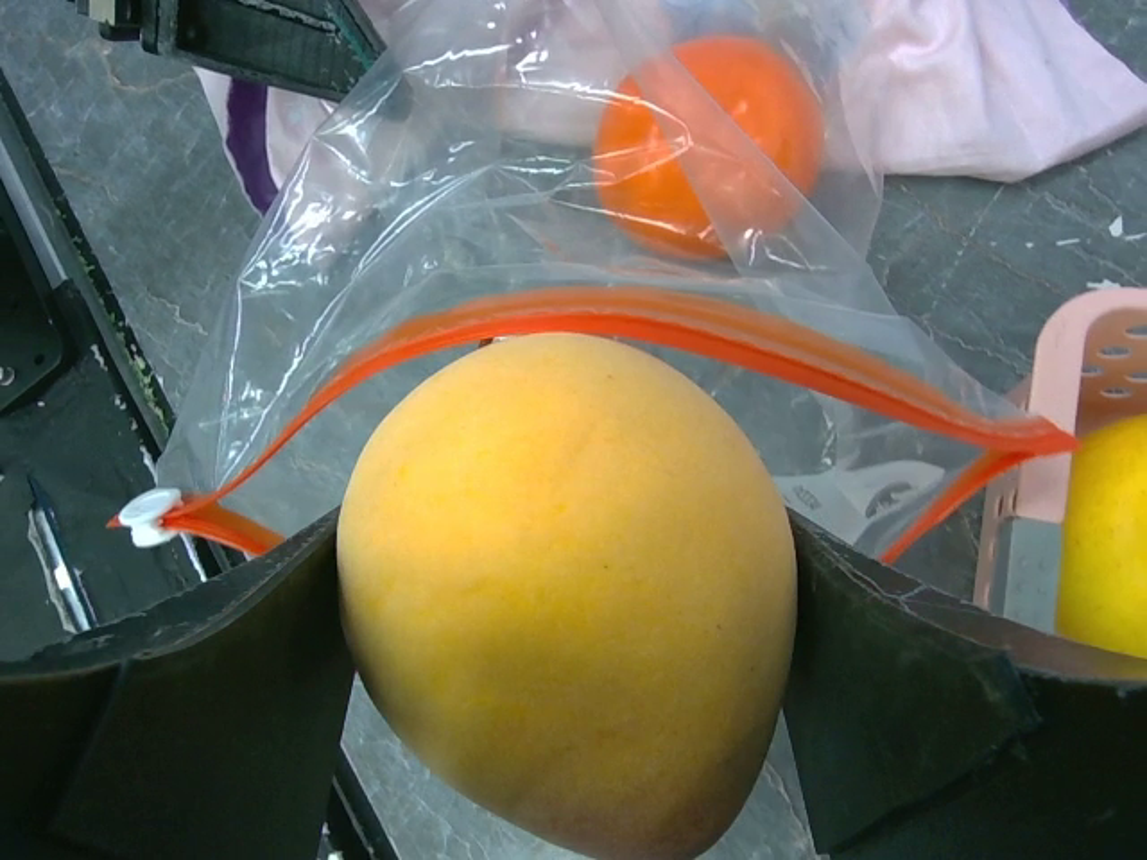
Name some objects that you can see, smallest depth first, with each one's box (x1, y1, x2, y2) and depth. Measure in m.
yellow lemon: [339, 333, 796, 860], 0.093 m
yellow lemon: [1057, 416, 1147, 658], 0.182 m
pink plastic basket: [973, 288, 1147, 632], 0.208 m
orange ball: [593, 36, 824, 258], 0.254 m
white cloth: [201, 0, 1147, 186], 0.263 m
pen: [27, 475, 95, 632], 0.334 m

